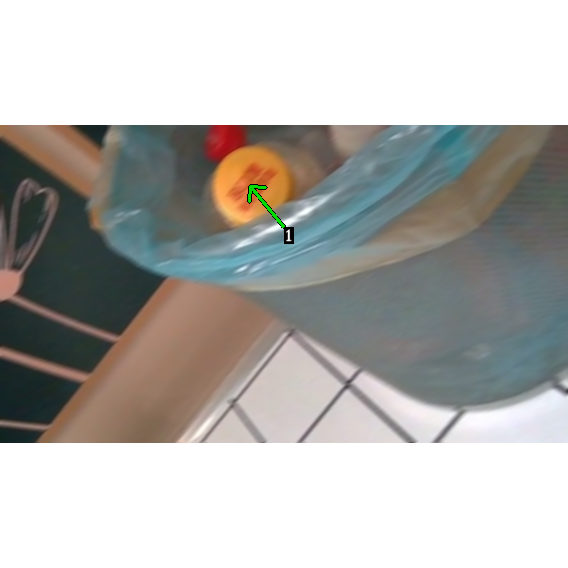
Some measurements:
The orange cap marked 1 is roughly 3.0 cm across.
